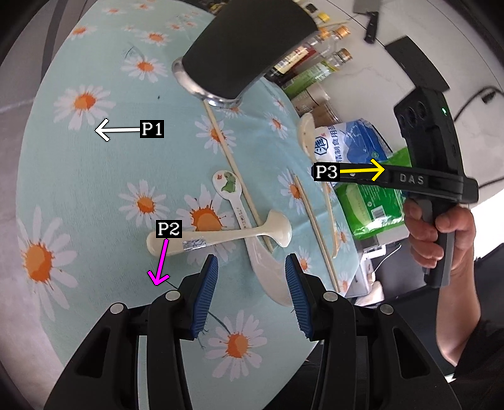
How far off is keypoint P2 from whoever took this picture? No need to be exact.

Keypoint P2 sits 11 centimetres from the camera.

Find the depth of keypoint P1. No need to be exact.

The camera sees keypoint P1 at a depth of 11 centimetres.

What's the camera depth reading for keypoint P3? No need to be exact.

Looking through the camera, keypoint P3 is about 13 centimetres away.

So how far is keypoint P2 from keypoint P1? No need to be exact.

Between keypoint P2 and keypoint P1, the distance is 13 centimetres.

